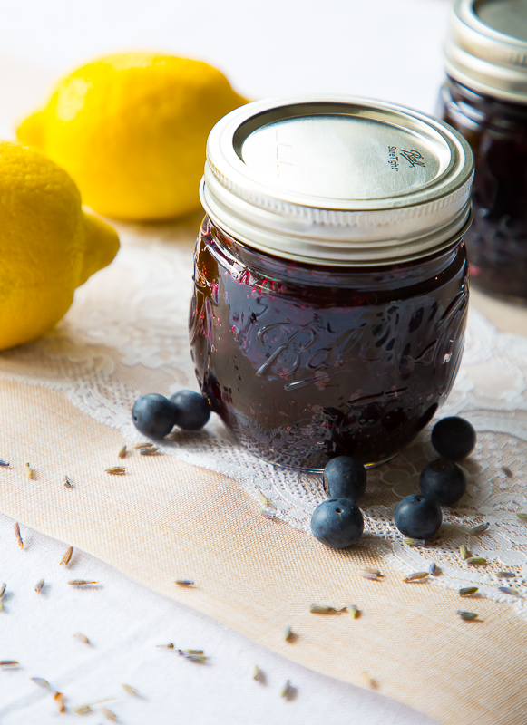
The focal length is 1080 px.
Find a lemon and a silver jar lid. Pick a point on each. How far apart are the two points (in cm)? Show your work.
Lemon: pixel (133, 130), depth: about 38.8 cm
Silver jar lid: pixel (336, 179), depth: about 28.3 cm
Difference in the image plane: about 7.5 cm
Depth difference = 38.8 - 28.3 = 10.5 cm
Total distance = sqrt(difference in the image plane^2 + depth difference^2) = sqrt(7.5^2 + 10.5^2) = 12.9 cm
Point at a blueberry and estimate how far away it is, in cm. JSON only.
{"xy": [337, 523], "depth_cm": 29.1}
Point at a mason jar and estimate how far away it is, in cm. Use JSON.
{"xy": [331, 275], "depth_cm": 28.0}
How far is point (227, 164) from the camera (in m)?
0.285
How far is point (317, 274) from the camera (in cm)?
28.0
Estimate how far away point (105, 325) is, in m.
0.380
